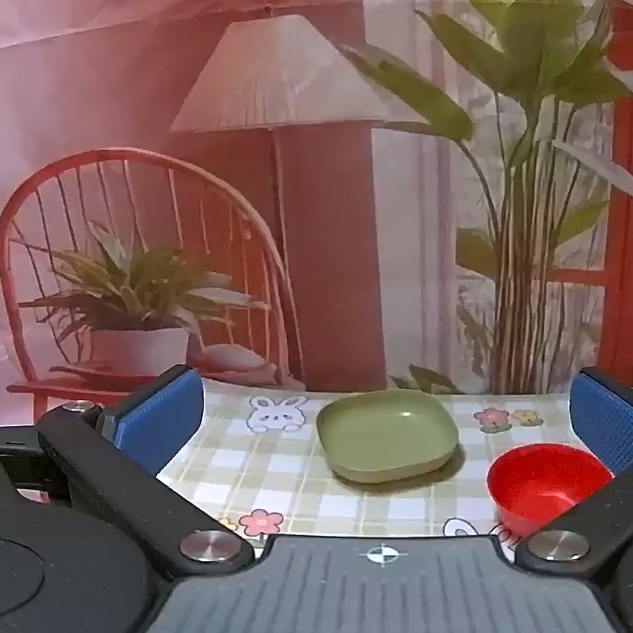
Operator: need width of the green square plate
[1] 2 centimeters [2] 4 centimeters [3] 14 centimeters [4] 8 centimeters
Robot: 3
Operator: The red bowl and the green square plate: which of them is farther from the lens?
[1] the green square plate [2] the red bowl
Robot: 1
